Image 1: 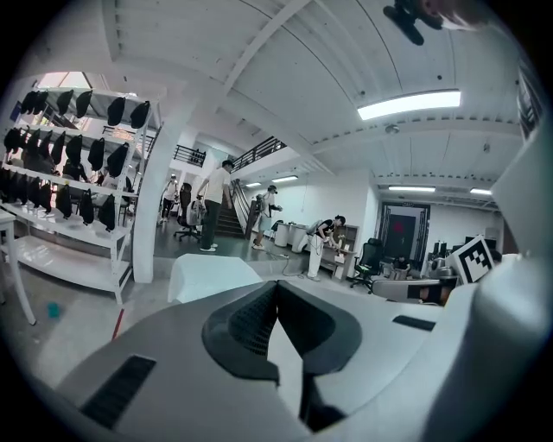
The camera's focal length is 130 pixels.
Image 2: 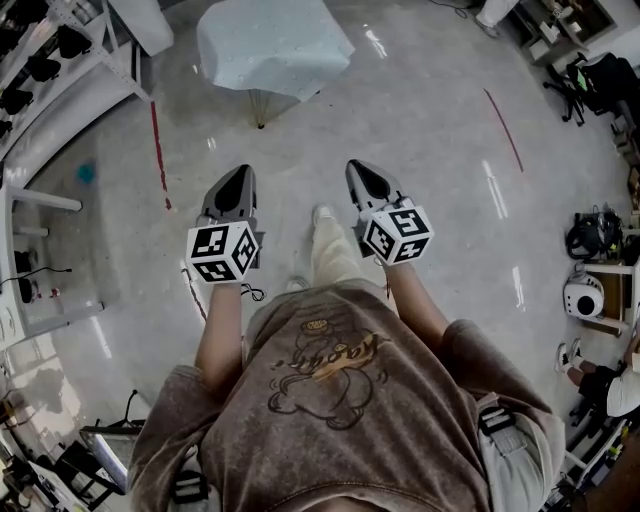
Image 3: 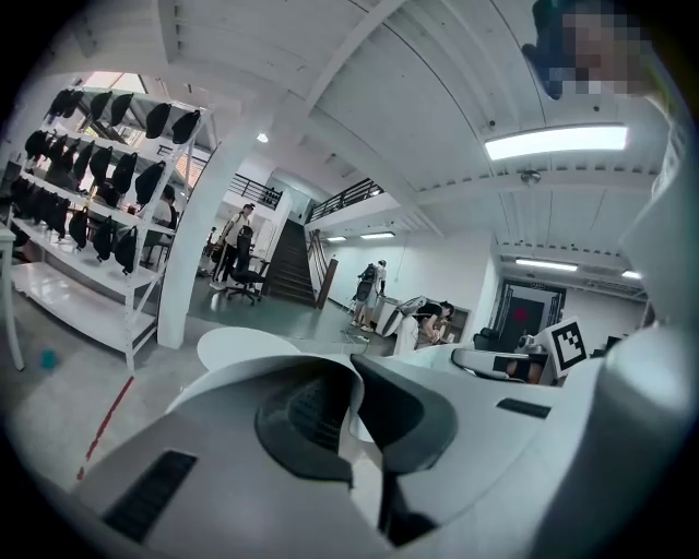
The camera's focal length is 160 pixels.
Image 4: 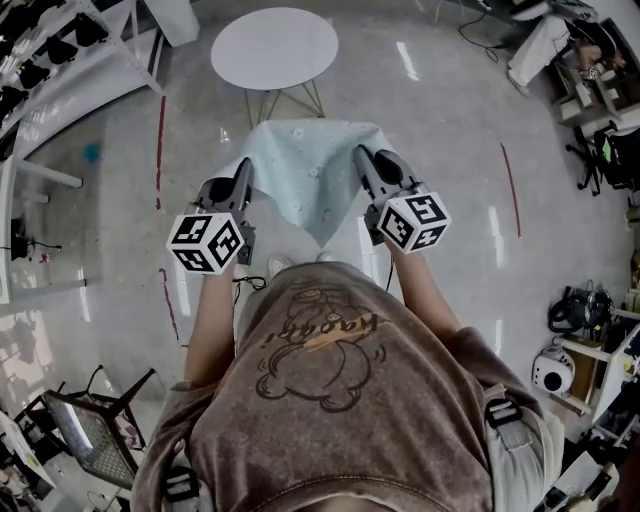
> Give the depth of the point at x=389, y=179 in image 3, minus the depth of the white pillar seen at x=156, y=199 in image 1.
96 cm.
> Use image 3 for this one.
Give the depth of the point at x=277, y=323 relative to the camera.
211 cm.
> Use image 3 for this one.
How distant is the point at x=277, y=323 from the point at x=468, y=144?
322 cm.
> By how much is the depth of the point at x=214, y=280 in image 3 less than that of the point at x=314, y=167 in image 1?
137 cm.
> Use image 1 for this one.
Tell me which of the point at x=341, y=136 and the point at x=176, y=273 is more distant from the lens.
The point at x=341, y=136.
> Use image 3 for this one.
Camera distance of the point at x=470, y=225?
273 cm.
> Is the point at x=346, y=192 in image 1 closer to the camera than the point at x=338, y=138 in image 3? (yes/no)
No.
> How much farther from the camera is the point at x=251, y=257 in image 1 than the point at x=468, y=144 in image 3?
113 cm.
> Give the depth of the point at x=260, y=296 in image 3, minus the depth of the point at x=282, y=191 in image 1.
-219 cm.
